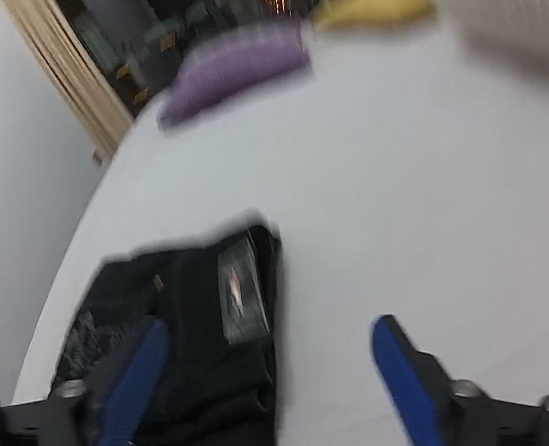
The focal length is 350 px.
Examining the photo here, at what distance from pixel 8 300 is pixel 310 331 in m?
1.463

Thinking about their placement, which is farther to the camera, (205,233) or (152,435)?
(205,233)

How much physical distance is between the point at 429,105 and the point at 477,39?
9.56 inches

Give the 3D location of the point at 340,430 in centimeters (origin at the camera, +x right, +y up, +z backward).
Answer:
(4.7, -14.4, -20.7)

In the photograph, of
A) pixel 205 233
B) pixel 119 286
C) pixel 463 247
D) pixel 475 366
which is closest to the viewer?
pixel 475 366

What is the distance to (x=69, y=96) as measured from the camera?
6.803 ft

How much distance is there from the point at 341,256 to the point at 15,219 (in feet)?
5.459

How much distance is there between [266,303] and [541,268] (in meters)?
0.238

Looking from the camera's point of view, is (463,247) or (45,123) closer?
(463,247)

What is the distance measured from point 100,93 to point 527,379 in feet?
8.625

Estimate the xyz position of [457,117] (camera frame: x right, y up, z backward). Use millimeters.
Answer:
(264, 152, -433)

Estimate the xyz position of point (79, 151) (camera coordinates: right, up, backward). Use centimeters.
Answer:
(-134.5, 50.3, -209.8)

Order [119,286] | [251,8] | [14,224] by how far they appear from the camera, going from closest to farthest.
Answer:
[119,286]
[14,224]
[251,8]

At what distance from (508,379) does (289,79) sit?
33.04 inches

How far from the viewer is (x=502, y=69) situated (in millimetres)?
482

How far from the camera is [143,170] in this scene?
805 mm

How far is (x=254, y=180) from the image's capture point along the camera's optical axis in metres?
0.526

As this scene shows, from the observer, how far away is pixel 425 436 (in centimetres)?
6.7

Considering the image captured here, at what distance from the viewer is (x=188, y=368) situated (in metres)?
0.244

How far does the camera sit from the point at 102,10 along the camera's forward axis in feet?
7.724

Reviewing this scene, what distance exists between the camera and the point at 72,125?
2107 millimetres

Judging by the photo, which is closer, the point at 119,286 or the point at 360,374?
the point at 360,374

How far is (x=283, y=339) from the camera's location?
0.961 ft
